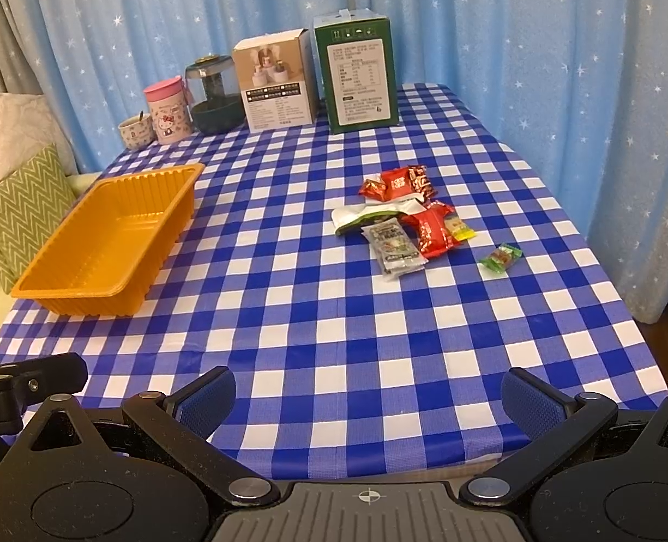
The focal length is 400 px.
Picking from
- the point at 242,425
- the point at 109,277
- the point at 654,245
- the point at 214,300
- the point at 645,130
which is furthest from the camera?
the point at 654,245

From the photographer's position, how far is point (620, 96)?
2.647ft

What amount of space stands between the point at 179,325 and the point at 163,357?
4.3 centimetres

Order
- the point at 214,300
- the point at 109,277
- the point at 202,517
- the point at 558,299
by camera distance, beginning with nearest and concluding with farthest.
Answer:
the point at 202,517 < the point at 558,299 < the point at 214,300 < the point at 109,277

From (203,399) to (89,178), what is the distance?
1.56m

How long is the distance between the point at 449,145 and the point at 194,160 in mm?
475

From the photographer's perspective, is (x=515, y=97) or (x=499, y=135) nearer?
(x=515, y=97)

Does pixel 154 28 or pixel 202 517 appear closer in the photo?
pixel 202 517

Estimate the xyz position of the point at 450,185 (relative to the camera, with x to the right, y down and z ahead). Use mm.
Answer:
(160, -119, 541)

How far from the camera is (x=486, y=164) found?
1.869 feet

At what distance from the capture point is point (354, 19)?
1.951 ft

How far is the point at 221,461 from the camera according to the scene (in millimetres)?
65

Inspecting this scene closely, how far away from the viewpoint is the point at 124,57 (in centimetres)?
105.7

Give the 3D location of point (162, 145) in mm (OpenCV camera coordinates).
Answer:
(-401, -287, 857)

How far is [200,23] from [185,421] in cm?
117.1

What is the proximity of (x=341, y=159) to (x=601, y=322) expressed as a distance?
1.498ft

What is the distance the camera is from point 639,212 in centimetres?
93.8

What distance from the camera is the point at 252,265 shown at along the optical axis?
47.9cm

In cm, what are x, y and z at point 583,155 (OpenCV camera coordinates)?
(69.6, -33.1, 96.4)

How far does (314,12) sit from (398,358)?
0.82 metres

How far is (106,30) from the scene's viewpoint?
3.242 ft

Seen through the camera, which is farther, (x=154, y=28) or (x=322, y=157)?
(x=154, y=28)

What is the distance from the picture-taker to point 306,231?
514 millimetres
